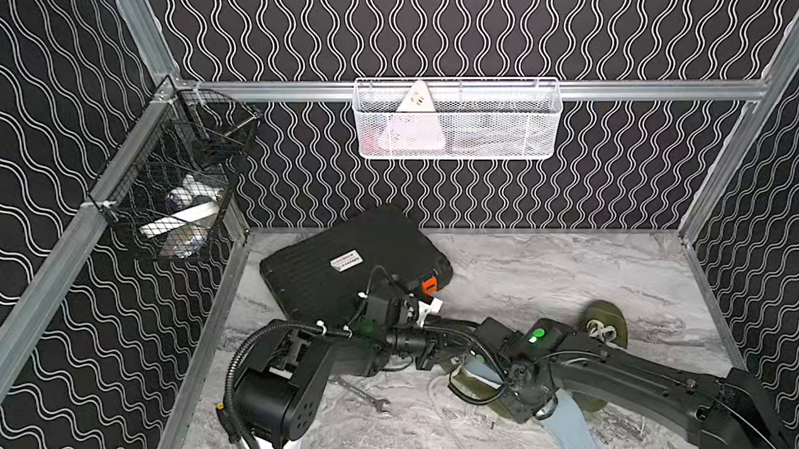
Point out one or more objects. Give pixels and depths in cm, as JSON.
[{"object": "black plastic tool case", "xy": [327, 275], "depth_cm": 105.8}, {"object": "silver combination wrench", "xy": [379, 402], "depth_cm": 93.1}]
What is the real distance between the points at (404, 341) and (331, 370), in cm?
28.2
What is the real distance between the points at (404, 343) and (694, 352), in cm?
63.1
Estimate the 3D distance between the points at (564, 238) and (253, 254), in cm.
79.6
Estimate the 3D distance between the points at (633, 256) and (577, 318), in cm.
25.2
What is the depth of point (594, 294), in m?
1.108
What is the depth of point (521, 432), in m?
0.898
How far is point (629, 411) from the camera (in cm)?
53.1
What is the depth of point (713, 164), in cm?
110.8
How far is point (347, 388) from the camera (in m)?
0.954
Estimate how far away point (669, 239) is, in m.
1.215
